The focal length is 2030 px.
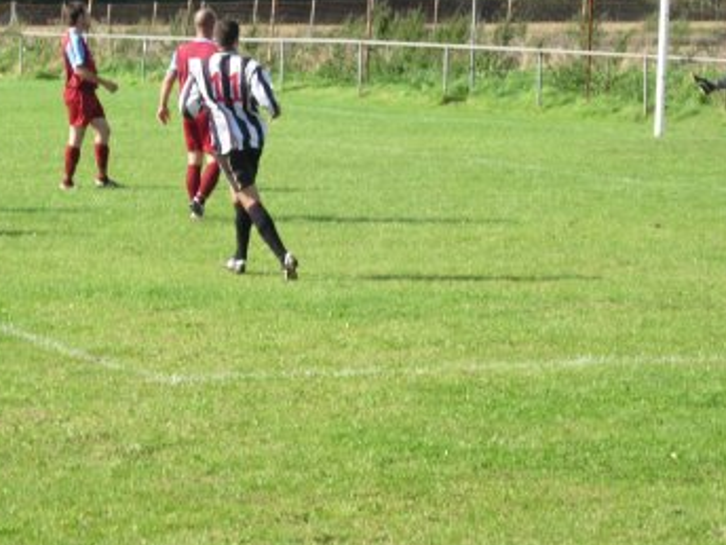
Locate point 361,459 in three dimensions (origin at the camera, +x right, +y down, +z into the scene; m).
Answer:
(0.00, 0.81, 8.82)

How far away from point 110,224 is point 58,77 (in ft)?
109

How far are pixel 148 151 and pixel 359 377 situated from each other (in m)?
15.6

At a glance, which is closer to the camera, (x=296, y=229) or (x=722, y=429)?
(x=722, y=429)

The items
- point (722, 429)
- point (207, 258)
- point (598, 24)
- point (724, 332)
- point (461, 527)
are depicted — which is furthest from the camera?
point (598, 24)

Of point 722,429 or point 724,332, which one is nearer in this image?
point 722,429

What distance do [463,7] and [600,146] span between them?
73.6ft

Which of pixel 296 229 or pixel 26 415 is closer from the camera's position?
pixel 26 415

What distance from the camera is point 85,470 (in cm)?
856

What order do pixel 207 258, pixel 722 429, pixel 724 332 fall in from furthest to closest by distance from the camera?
pixel 207 258 > pixel 724 332 > pixel 722 429

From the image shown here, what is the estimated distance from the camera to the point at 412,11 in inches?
1866

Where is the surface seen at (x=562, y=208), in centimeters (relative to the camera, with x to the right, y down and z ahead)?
(193, -62, 1969)

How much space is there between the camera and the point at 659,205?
20.1 m

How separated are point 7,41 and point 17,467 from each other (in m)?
47.3

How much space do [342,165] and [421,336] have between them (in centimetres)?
1242

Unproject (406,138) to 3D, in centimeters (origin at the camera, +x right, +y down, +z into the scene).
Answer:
(63, -194, 2947)

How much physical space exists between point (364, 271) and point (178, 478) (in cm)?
646

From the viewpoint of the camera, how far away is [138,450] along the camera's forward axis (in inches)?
352

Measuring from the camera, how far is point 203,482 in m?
8.39

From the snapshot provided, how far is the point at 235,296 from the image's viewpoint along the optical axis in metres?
13.5

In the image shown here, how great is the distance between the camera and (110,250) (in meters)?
15.9

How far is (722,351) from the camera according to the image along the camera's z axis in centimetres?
1171

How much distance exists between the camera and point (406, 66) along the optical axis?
42874 millimetres
